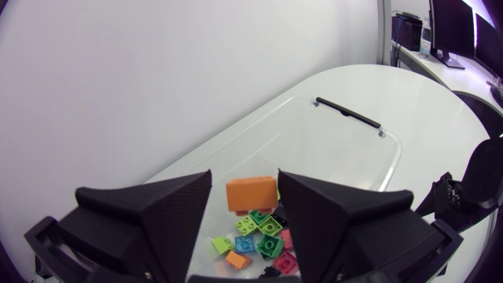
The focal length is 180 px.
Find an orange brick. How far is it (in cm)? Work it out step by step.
Location: (251, 195)
Opposite edges: (226, 198), (278, 193)
Size in pixels = sqrt((278 - 226)^2 + (198 - 193)^2) = 52 px
Real size ≈ 3.0 cm
Distance from the camera = focal length * real size / size in pixels = 180 * 3.0 / 52 = 10.4 cm
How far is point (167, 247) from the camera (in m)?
0.05
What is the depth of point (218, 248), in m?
0.25
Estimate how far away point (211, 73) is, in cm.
45.9
